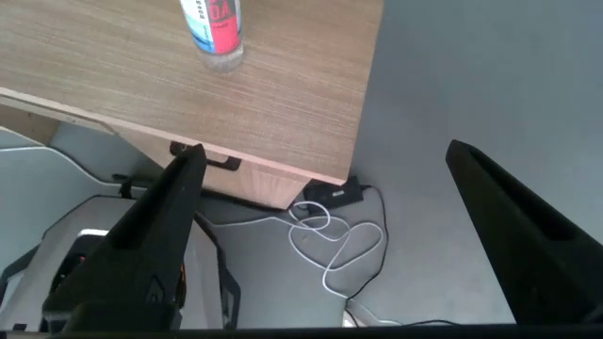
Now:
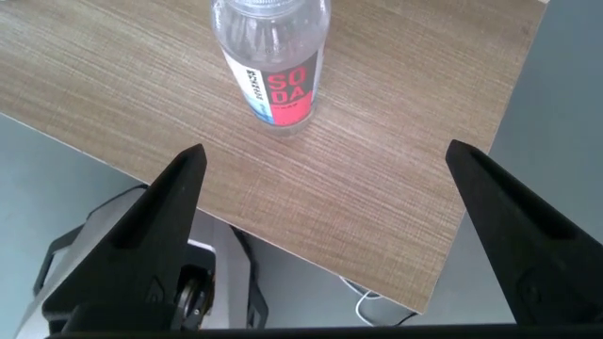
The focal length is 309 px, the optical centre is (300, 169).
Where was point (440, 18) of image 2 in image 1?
out of view
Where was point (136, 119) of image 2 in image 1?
[105, 74]
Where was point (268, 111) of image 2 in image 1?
[209, 34]
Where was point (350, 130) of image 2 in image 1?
[272, 64]
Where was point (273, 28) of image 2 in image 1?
out of view
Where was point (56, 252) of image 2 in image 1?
[10, 279]
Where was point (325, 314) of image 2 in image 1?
[297, 294]
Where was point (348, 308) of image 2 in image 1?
[315, 281]
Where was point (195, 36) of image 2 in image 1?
[144, 12]
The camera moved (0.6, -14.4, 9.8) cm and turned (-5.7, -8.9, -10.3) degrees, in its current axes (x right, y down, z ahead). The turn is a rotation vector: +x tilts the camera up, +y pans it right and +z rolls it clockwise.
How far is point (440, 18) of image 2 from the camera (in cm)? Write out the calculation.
Match in image 1: out of view, so can't triangulate
Depth by eye ≈ 32.6 cm
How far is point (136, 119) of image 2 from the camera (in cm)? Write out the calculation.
Match in image 1: (105, 74)
Lens distortion: small
Corrected for the turn = (105, 74) rotated by (5.7, 8.9, 10.3) degrees = (182, 20)
Disparity in y = 20 − 119 = -99 px
Pixels from centre = 20 − 169 = -149 px
Depth = (focal length × move down − pixels from centre × move ahead) / disparity = (309 × (-14.4) − (-149) × 9.8) / (-99) = (-4449.6 − (-1460.2)) / (-99) = -2989.4 / (-99) = 30.2 cm
